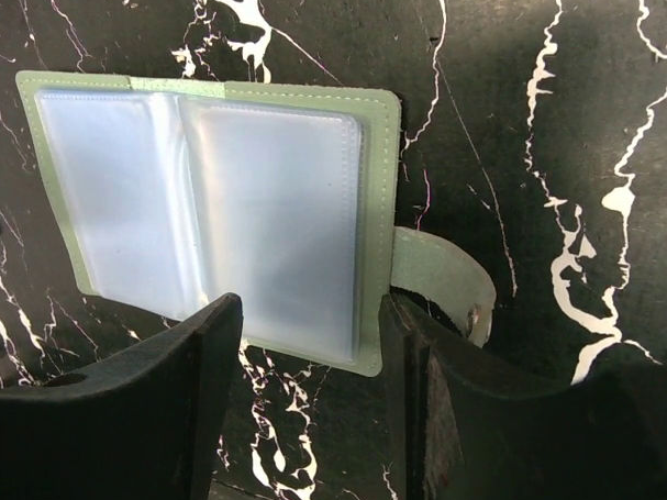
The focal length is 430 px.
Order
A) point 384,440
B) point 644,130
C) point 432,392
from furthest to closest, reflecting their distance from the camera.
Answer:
1. point 384,440
2. point 644,130
3. point 432,392

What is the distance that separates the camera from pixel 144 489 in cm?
6.9

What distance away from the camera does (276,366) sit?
19.0 centimetres

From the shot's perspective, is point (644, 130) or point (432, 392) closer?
point (432, 392)

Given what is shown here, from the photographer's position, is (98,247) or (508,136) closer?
(508,136)

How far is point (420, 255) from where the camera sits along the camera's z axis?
0.136m

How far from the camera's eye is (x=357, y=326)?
15.7cm

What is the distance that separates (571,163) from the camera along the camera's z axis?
11.3 cm

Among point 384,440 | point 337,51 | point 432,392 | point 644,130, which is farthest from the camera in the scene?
point 384,440

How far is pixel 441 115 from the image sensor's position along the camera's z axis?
4.77 inches

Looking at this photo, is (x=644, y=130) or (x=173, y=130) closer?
(x=644, y=130)

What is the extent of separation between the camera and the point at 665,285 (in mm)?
115

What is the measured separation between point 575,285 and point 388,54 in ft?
0.279

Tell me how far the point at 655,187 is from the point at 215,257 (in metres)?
0.142

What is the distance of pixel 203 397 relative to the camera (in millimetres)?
97

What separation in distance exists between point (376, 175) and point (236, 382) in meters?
0.129

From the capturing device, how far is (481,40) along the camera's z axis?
0.360 feet

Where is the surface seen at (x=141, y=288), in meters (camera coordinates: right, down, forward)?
(-0.087, 0.017, 0.194)

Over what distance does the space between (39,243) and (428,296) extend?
206 mm

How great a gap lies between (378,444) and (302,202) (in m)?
0.111

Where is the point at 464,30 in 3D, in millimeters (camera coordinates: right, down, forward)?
(34, -56, 111)

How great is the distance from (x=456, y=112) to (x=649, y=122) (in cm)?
4.6

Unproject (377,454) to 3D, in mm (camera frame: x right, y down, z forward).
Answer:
(19, 89, 186)
